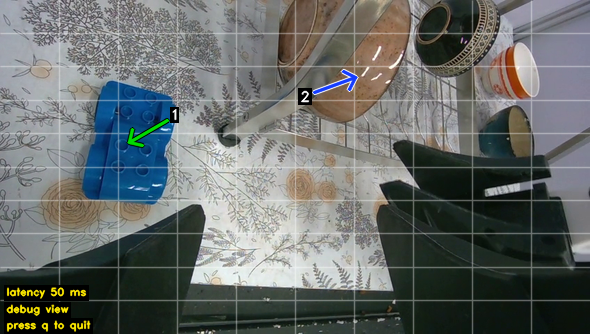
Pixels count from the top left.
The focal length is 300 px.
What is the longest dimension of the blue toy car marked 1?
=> ~93 mm
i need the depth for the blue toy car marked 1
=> ~221 mm
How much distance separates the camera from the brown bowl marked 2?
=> ~224 mm
